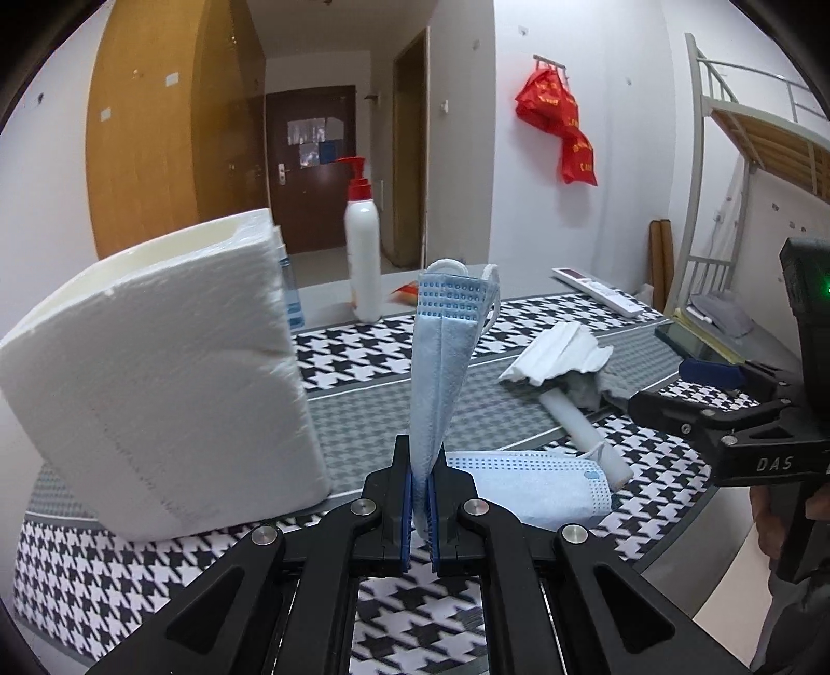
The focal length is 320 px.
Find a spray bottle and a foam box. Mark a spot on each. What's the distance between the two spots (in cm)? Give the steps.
Spray bottle: at (361, 221), depth ≈ 31.8 cm
Foam box: at (154, 380), depth ≈ 9.7 cm
Difference across the image ≈ 16.5 cm
Depth difference = 31.8 - 9.7 = 22.1 cm
Straight-line distance = √(difference across the image² + depth difference²) = √(16.5² + 22.1²) = 27.6 cm
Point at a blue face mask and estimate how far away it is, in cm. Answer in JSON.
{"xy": [454, 301], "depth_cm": 8.7}
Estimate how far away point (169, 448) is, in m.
0.113
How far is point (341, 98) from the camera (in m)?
2.623
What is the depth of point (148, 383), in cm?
9.6
